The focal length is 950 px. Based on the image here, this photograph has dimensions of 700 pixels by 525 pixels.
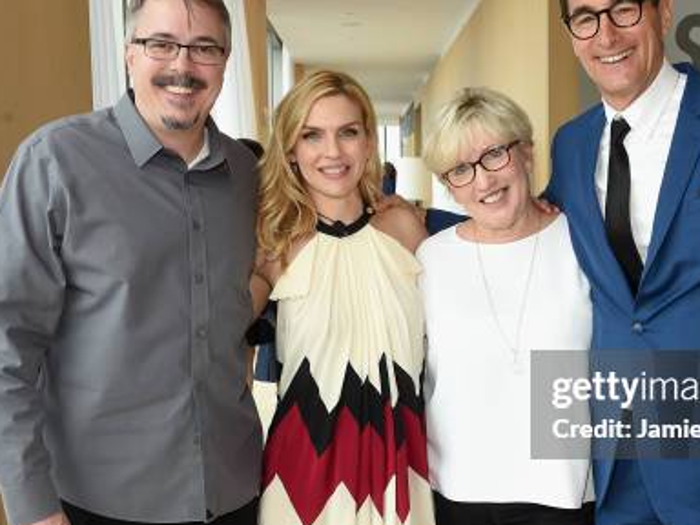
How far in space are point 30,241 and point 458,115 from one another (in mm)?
991

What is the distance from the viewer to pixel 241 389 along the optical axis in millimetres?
2106

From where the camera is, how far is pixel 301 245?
7.20 ft

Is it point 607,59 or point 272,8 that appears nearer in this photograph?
point 607,59

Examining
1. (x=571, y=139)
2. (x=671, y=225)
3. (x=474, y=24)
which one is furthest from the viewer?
(x=474, y=24)

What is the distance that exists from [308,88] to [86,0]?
6.03 ft

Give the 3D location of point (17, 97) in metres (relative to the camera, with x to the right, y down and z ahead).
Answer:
(-0.99, -0.49, 2.96)

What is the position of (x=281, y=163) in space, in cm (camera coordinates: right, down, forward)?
(-15, -23, 220)

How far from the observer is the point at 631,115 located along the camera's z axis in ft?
6.79

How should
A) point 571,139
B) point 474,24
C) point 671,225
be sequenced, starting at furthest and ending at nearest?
point 474,24 > point 571,139 > point 671,225

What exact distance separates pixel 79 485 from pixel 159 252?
19.6 inches

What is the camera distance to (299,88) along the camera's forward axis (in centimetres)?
220

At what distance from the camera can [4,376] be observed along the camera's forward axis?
6.11 feet

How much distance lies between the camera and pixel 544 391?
6.85ft

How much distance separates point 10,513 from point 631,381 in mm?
1275

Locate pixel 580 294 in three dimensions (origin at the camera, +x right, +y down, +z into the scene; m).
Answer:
(0.52, 0.07, 2.13)

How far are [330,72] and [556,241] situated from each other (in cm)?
65

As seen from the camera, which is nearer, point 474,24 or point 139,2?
point 139,2

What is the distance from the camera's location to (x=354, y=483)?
2.07 m

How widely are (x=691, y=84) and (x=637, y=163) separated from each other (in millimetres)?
201

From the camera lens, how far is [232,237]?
208 cm

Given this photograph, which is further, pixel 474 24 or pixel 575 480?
pixel 474 24

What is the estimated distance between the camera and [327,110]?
2176 mm
